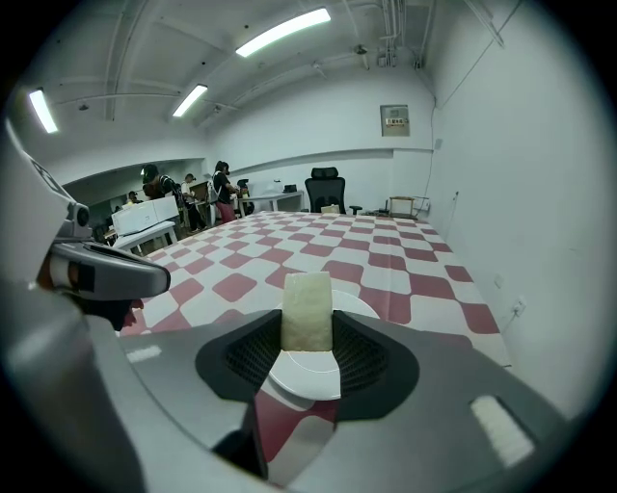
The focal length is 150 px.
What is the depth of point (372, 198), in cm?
248.6
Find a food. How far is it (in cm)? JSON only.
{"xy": [306, 301], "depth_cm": 9.6}
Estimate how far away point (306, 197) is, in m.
3.085
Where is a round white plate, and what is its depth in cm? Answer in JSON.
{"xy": [360, 307], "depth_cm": 19.1}
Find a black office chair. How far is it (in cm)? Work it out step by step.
Location: (324, 189)
Edges: (308, 191), (344, 190)
Apparent size = sqrt((344 - 308)**2 + (191 - 190)**2) = 36 px
Real size ~ 47.3 cm
Depth = focal length * real size / apparent size = 150 * 47.3 / 36 = 197.1 cm
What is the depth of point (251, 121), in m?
2.771
